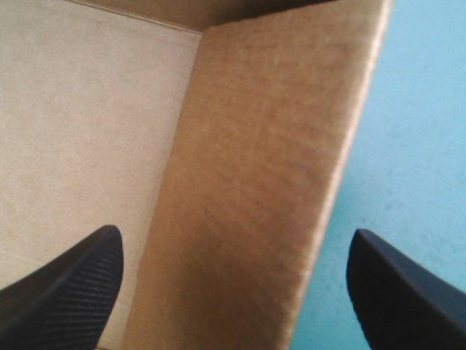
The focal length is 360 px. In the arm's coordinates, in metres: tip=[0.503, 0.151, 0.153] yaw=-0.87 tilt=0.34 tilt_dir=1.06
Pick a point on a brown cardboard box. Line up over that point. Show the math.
Brown cardboard box: pixel (95, 79)
Spot straight below the gripper: (249, 213)
Gap right in the picture ≈ -0.083 m
Gap up in the picture ≈ 0.069 m
Picture right, in the arm's axes = (cos(yaw), sin(yaw)) = (cos(-0.87), sin(-0.87)) = (0.645, -0.764)
Picture up, in the arm's axes = (-sin(yaw), cos(yaw)) = (0.764, 0.645)
Move = gap right × picture right + gap up × picture up = -0.083 × (0.645, -0.764) + 0.069 × (0.764, 0.645) = (-0.001, 0.108) m
New position = tip + move = (0.503, 0.151) + (-0.001, 0.108) = (0.502, 0.259) m
Distance to move = √((-0.001)² + 0.108²) = 0.108 m
Already lined up (within 0.02 m)? 0.108 ≥ 0.02, so no
